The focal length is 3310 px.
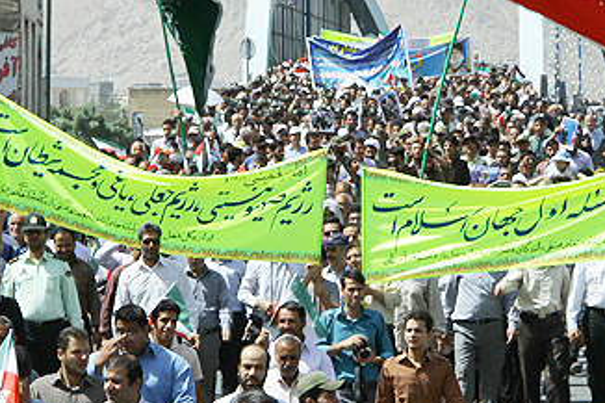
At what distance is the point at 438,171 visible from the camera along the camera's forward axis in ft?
121

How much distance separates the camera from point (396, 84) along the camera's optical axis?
79358 millimetres

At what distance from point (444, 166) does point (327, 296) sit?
1183 cm

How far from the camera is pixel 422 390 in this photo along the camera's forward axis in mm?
20135

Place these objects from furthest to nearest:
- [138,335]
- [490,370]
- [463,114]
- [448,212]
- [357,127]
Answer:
[463,114]
[357,127]
[490,370]
[448,212]
[138,335]

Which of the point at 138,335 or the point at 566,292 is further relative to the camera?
the point at 566,292

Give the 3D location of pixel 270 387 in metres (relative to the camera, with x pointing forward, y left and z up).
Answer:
(19.07, 0.19, -1.07)

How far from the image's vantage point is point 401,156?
125 ft

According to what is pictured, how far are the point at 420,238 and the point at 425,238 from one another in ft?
0.16

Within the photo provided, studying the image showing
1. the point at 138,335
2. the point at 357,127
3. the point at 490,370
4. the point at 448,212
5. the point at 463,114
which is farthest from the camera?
the point at 463,114

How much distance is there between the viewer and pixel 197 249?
23744mm

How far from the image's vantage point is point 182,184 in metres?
24.1

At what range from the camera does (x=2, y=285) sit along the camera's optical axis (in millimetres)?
24196

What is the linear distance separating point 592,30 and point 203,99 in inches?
199

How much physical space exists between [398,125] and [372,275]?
3964 centimetres

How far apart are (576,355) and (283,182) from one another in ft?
26.9

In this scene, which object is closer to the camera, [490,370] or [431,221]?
[431,221]

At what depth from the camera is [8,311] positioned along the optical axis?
77.2 ft

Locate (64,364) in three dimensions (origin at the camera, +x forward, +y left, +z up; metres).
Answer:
(18.50, 1.33, -0.91)

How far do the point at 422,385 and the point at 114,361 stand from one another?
3865 millimetres

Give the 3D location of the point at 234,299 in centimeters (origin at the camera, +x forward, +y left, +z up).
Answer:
(2567, 52, -76)

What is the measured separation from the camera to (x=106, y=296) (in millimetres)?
24153

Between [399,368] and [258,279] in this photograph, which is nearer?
[399,368]
